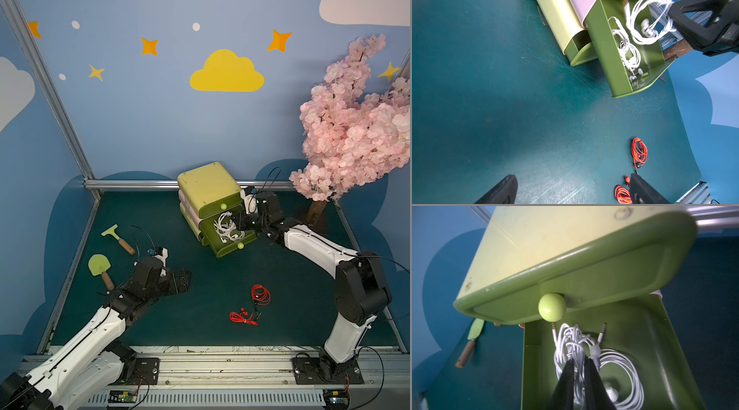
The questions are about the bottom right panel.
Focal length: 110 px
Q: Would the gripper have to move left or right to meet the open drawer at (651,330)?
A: Right
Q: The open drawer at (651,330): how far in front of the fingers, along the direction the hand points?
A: About 0.064 meters
